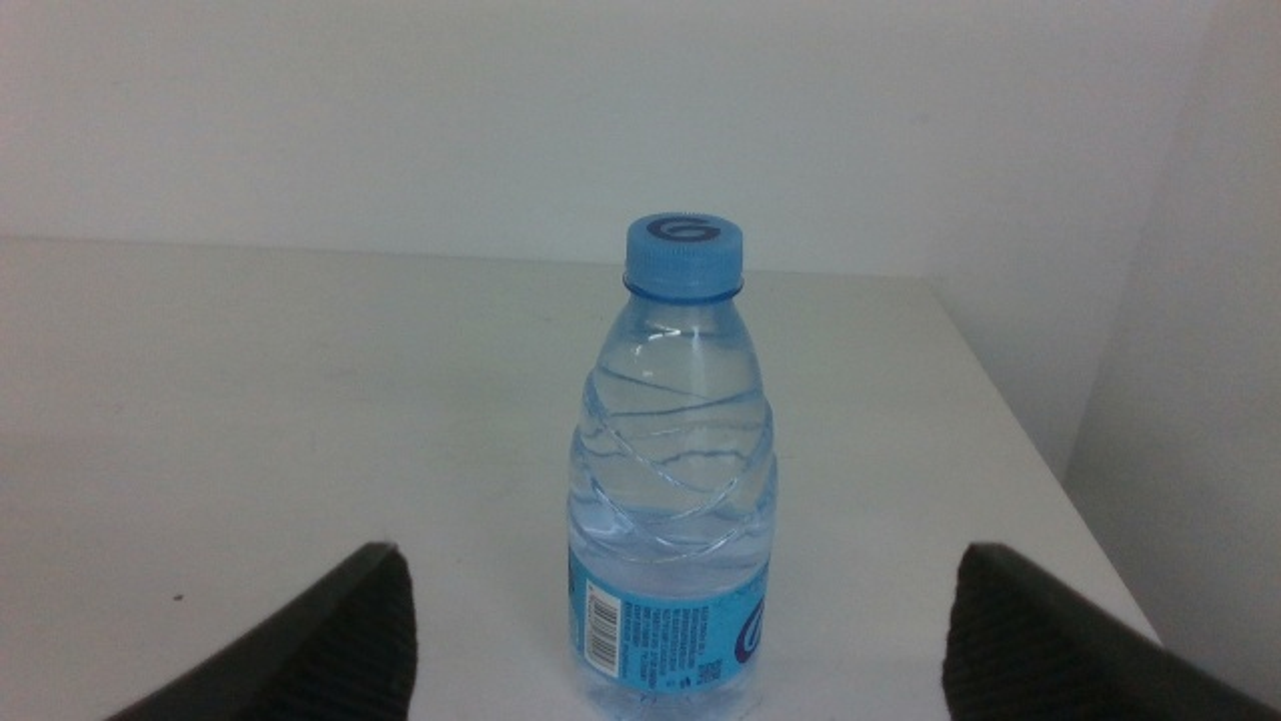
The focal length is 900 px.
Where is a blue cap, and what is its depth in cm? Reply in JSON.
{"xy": [683, 247], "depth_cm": 23.0}
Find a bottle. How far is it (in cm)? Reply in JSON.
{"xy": [673, 469], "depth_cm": 24.3}
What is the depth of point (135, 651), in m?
0.311
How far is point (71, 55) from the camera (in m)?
0.587
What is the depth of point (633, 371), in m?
0.241
